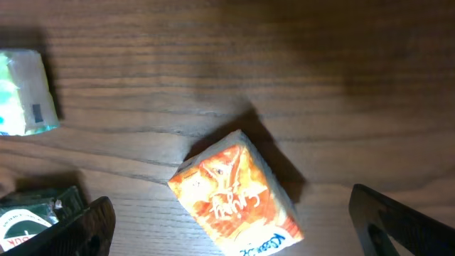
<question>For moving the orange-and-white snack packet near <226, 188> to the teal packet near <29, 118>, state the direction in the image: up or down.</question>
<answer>Up.</answer>
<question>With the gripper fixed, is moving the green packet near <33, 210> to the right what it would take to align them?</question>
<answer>Yes.</answer>
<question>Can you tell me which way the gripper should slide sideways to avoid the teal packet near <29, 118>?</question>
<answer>Right.</answer>
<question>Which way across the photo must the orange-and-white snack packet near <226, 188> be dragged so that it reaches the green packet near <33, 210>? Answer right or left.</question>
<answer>Left.</answer>
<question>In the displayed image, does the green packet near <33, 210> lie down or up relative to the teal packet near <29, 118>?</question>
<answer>Down.</answer>
